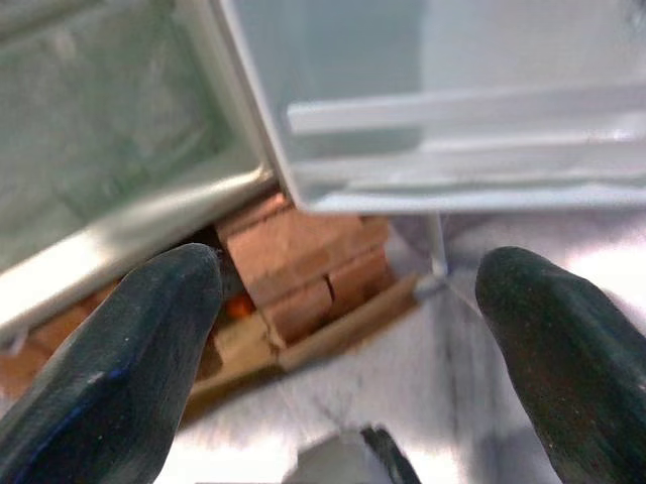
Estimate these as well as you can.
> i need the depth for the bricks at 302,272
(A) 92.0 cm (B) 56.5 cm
B
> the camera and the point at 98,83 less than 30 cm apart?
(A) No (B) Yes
A
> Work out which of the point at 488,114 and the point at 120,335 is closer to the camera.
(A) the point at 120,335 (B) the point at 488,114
A
